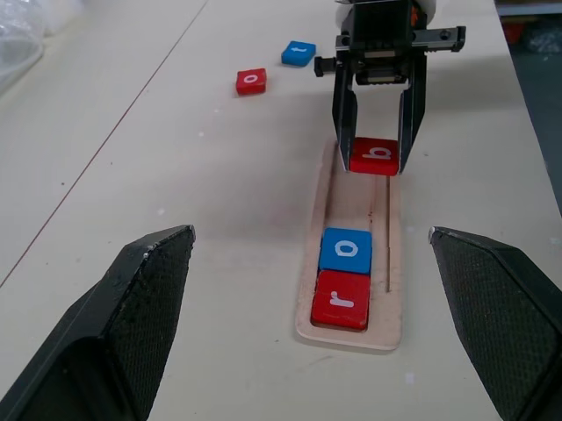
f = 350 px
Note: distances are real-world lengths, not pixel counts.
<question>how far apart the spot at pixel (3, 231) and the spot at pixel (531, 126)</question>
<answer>About 428 mm apart.</answer>
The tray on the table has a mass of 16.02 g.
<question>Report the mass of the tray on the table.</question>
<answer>The tray has a mass of 16.02 g.</answer>
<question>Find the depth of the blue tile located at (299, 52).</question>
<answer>Depth: 363 mm.</answer>
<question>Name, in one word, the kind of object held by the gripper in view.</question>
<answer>Block</answer>
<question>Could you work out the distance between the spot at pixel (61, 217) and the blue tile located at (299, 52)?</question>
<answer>Somewhere around 278 mm.</answer>
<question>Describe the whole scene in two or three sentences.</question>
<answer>A robot gripper at the top of the view holds a red lettered block above a narrow, light-coloured tray on a pale table. The tray already holds a blue block and a red block, while another red one and another blue one lie loose on the table. Dark gripper fingers also reach in from the left and right edges of the view.</answer>
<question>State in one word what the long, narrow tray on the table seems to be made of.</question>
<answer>Wood</answer>
